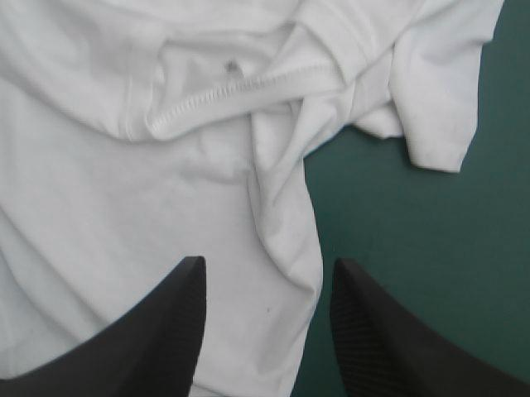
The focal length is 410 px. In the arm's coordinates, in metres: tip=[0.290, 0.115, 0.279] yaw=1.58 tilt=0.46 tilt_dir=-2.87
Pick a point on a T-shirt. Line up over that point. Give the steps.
T-shirt: at (162, 120)
Going straight down, the gripper lands at: (295, 242)
Gap right in the picture ≈ -0.105 m
Gap up in the picture ≈ 0.093 m
Picture right, in the arm's axes = (cos(yaw), sin(yaw)) = (cos(1.58), sin(1.58)) = (-0.009, 1.000)
Picture up, in the arm's axes = (-sin(yaw), cos(yaw)) = (-1.000, -0.009)
Move = gap right × picture right + gap up × picture up = -0.105 × (-0.009, 1.000) + 0.093 × (-1.000, -0.009) = (-0.092, -0.106) m
New position = tip + move = (0.290, 0.115) + (-0.092, -0.106) = (0.198, 0.009) m
Distance to move = √((-0.092)² + (-0.106)²) = 0.140 m
Already lined up (within 0.02 m)? 0.140 ≥ 0.02, so no
